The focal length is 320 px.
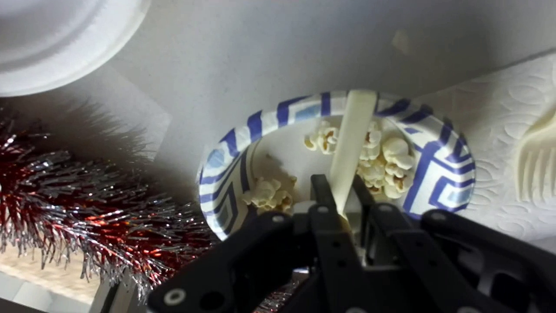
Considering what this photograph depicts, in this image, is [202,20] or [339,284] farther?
[202,20]

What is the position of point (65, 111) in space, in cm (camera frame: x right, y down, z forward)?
(-12.1, -2.7, 18.0)

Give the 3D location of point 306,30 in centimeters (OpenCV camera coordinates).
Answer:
(1.2, -5.9, 14.7)

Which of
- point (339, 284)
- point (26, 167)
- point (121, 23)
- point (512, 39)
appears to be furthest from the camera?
point (26, 167)

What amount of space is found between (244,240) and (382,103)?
77 millimetres

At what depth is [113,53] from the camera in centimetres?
13.7

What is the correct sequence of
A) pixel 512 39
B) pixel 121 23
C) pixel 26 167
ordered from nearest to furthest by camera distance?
pixel 121 23 → pixel 512 39 → pixel 26 167

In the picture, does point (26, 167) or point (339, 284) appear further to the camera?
point (26, 167)

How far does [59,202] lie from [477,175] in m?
0.254

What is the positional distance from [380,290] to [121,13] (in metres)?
0.133

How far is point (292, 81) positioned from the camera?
6.50 inches

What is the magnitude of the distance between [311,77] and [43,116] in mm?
153

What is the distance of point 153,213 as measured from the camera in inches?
8.41

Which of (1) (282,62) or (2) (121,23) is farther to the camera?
(1) (282,62)

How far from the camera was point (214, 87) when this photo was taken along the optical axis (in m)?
0.168

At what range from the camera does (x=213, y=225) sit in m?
0.187

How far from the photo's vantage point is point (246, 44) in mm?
153

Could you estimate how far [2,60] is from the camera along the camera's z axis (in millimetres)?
144

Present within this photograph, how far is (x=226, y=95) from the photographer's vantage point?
0.172 meters

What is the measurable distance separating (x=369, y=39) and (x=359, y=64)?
0.041ft

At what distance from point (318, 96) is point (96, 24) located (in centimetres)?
9.4

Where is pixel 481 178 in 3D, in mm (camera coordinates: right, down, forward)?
(130, 13, 206)

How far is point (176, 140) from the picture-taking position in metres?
0.193
